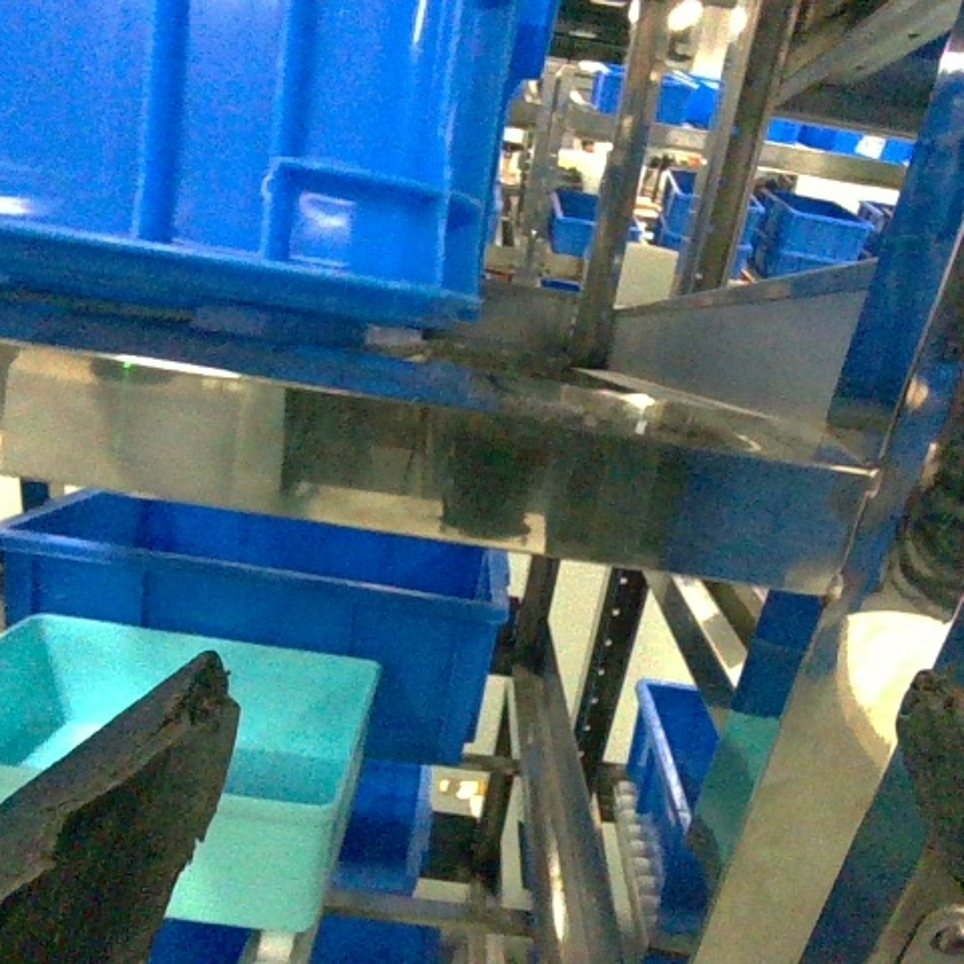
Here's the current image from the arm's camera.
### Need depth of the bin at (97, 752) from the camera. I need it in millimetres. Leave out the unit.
79

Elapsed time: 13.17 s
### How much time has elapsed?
13.17 s have elapsed.

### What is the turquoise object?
It is an open plastic bin.

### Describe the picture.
Dark gripper fingers frame a view of shiny metal racks holding blue plastic bins, with a turquoise bin at the lower left.

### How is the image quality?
The image is grainy and somewhat soft, with bright glare on the metal.

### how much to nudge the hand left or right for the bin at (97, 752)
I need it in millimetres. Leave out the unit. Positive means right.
-48

